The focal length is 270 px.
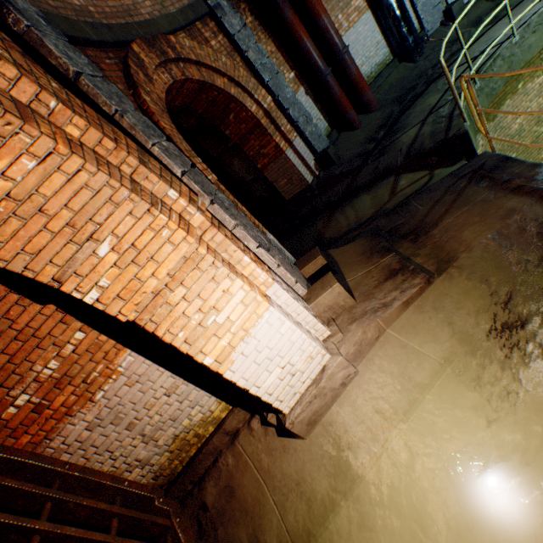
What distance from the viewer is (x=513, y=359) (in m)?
2.53

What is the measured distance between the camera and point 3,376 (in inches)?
99.8

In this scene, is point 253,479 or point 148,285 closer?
point 148,285

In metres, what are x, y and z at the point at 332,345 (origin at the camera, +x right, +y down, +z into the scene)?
(0.75, 0.91, 3.35)

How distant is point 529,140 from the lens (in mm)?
7242

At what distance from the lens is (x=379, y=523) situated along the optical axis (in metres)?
2.45

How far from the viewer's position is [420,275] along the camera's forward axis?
3.45m

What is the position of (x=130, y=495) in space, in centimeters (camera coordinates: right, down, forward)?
(-170, 270, 328)

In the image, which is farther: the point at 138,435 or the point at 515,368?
the point at 138,435

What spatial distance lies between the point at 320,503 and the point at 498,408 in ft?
6.32

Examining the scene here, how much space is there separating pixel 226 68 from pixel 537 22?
675 cm

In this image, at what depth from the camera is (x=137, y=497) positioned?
3324 mm

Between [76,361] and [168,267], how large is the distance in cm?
156

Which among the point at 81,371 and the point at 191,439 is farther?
the point at 191,439

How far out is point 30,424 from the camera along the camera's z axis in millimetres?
2762

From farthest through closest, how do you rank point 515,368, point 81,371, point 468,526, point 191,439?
1. point 191,439
2. point 81,371
3. point 515,368
4. point 468,526

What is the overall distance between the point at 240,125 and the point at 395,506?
7400 millimetres

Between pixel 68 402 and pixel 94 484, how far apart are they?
105 centimetres

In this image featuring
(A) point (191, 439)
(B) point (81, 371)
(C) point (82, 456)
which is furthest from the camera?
(A) point (191, 439)

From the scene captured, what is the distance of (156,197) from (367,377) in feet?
9.76

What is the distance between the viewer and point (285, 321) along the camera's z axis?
2.90m

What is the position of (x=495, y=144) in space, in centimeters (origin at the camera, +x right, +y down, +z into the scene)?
(572, -324, 693)

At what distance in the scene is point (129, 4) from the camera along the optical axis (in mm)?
4699
